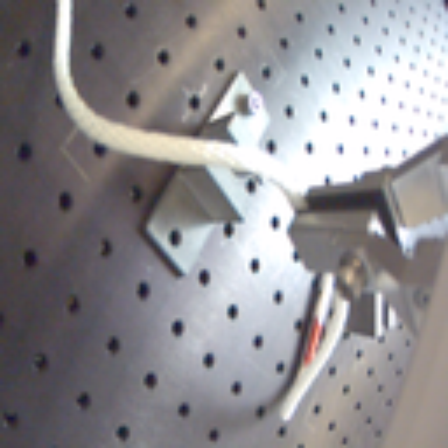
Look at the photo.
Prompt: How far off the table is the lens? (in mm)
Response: Approx. 164 mm

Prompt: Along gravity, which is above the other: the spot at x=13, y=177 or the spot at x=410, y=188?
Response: The spot at x=410, y=188

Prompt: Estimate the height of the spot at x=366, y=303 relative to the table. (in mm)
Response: Approx. 20 mm

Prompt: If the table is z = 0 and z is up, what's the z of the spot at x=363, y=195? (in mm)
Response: Approx. 95 mm

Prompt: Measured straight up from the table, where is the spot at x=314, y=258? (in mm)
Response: Approx. 77 mm

